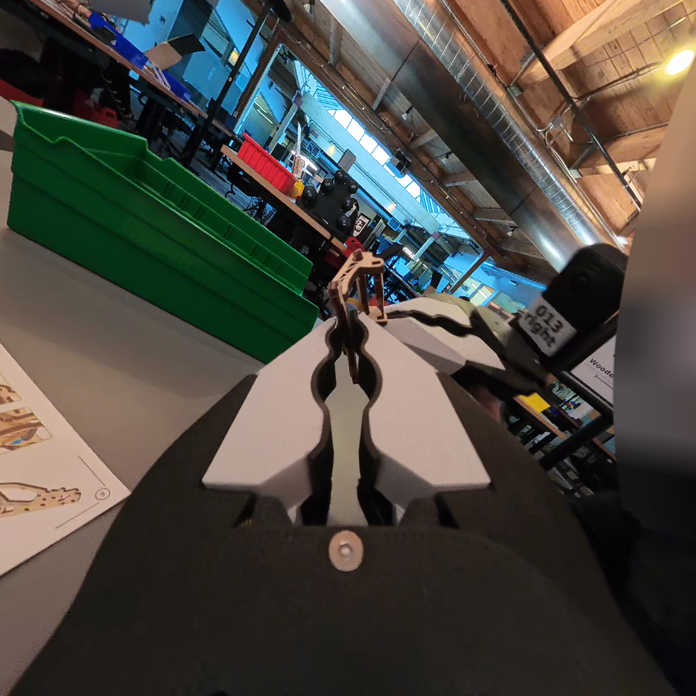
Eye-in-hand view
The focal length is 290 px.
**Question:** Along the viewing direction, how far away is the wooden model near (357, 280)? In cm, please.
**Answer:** Close to 13.2cm.

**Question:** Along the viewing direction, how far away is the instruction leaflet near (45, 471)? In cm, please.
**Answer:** Close to 15.0cm.

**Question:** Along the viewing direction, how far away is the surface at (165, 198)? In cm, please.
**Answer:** Close to 42.1cm.

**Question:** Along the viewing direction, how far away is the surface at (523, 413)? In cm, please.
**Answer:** Close to 236.4cm.

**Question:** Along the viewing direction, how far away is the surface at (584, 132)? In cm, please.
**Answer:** Close to 337.3cm.

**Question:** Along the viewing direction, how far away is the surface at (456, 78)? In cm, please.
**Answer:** Close to 299.2cm.

